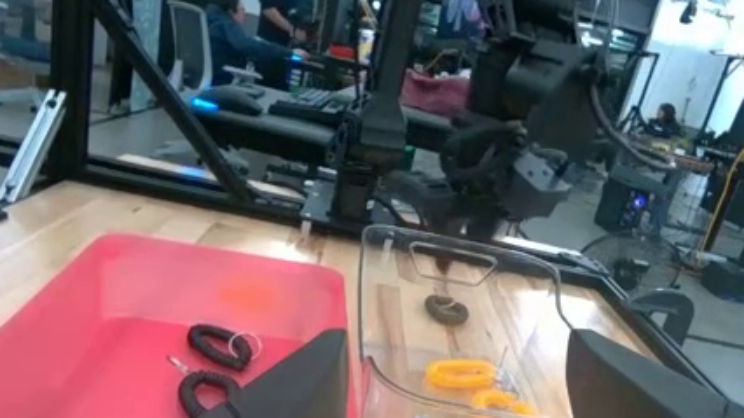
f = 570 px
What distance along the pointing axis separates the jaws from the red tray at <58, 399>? 193 mm or so.
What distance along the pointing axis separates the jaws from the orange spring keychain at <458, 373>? 317 mm or so.
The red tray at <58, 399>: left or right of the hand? Hmm, left.
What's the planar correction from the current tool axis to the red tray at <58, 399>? Move 227 mm to the left and 146 mm down.
